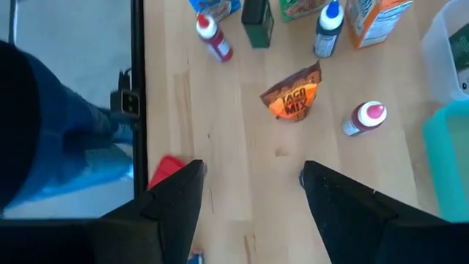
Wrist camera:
How far does the hand need to go straight ahead to be even with the brown packet in cm?
Answer:
Around 21.7cm forward.
State the gripper-frame displacement from the fingertips to the red lid at (202, 21). Answer in cm.
Answer:
5.4cm to the left, 8.1cm up and 26.9cm forward to get there.
My fingers vs the brown packet: how far apart, left to right in cm?
Answer:
It comes to 6.3cm to the right.
